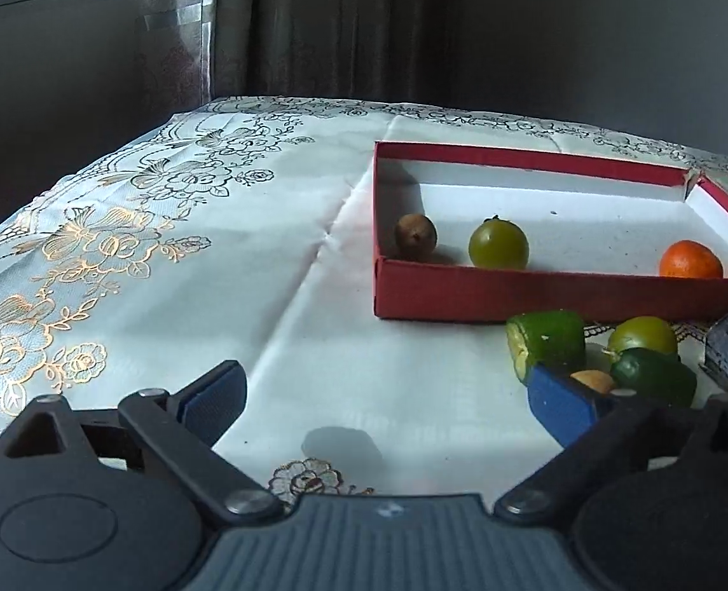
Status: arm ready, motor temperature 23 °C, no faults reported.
Estimate depth: the small brown fruit located at [416, 237]. Use cm.
Answer:
The camera sees the small brown fruit located at [416, 237] at a depth of 26.8 cm.
How much distance separates the camera from the flowered tablecloth located at [117, 262], in cm?
Answer:
In camera coordinates, the flowered tablecloth located at [117, 262] has a depth of 27.2 cm.
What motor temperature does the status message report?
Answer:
The reported motor temperature is 23 °C.
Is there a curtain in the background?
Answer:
Yes, there is a dark curtain behind the table.
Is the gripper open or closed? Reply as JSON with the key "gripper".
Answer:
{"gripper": "open"}
Taking the red tray located at [530, 294] as the closer one, how much farther is the point at [151, 95], in cm?
Answer:
The distance from the camera to the point at [151, 95] exceeds that to the red tray located at [530, 294] by 47.5 cm.
When you look at this picture and think about how far things are from the camera, which would you say is nearer, the point at [451, 222] or the green round fruit located at [498, 243]?
Answer:
Of the two, the point at [451, 222] and the green round fruit located at [498, 243], the one nearest the camera is the green round fruit located at [498, 243].
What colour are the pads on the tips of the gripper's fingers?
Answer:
Dark blue
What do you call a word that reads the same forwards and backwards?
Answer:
A palindrome
